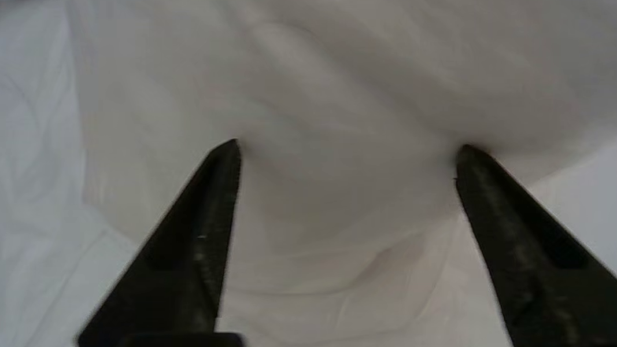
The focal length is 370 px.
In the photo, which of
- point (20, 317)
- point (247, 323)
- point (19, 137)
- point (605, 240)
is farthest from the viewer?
point (19, 137)

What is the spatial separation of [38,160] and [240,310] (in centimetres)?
25.2

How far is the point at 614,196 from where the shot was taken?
195 mm

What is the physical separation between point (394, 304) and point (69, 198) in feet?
0.900

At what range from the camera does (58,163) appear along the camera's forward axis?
13.27 inches

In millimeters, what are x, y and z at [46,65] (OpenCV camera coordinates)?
(-272, -113, 396)

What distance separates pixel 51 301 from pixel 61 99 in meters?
0.193

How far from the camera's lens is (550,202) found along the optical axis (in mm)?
204

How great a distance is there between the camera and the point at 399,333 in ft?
0.674

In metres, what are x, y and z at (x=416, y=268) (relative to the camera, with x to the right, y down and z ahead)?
(0.059, 0.052, 0.203)

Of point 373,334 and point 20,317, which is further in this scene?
point 20,317

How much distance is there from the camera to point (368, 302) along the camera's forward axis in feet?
0.687

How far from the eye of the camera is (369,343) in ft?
0.682

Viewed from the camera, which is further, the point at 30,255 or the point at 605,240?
the point at 30,255

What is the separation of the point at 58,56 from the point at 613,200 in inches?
19.18

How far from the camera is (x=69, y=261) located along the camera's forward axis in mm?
292

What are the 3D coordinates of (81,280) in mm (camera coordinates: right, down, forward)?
(-169, 79, 282)

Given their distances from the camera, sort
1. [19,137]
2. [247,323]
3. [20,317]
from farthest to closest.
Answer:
1. [19,137]
2. [20,317]
3. [247,323]

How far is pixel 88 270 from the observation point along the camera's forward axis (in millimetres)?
282

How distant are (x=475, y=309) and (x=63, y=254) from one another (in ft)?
0.977

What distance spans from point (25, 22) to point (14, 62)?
49 mm

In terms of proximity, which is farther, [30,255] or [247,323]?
[30,255]

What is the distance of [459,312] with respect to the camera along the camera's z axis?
0.201m
